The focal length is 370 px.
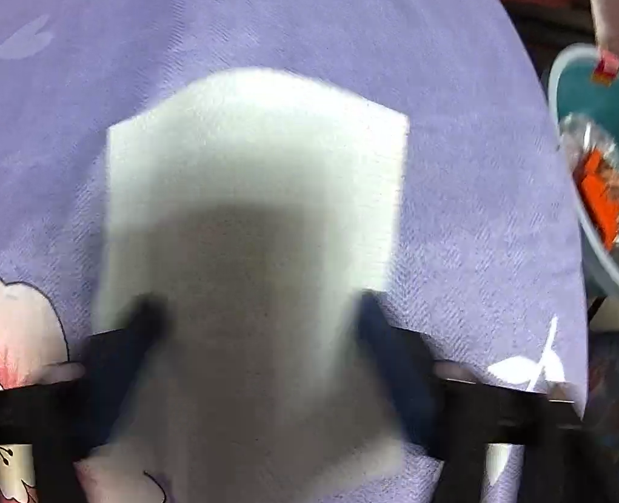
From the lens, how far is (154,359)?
119 mm

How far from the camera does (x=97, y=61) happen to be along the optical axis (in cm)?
14.1

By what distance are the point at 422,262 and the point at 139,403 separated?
0.113 metres

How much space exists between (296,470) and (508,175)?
5.54 inches

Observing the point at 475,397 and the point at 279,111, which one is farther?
the point at 279,111

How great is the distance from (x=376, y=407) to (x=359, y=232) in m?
0.063

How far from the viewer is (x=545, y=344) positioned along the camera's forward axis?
12.8 centimetres

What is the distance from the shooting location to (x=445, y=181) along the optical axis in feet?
0.452

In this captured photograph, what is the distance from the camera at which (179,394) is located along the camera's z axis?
0.387 feet

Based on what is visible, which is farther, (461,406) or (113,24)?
(113,24)

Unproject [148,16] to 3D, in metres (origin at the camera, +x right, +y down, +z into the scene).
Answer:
(-0.078, -0.116, 0.146)

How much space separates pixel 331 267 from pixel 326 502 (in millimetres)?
88

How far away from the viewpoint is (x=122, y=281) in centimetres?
12.3

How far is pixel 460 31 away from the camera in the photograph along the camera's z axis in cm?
15.2

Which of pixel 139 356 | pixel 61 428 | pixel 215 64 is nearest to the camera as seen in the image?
pixel 61 428

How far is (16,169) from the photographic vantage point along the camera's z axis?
12.9 centimetres

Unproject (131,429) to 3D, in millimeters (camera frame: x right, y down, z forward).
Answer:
(-62, 68, 114)
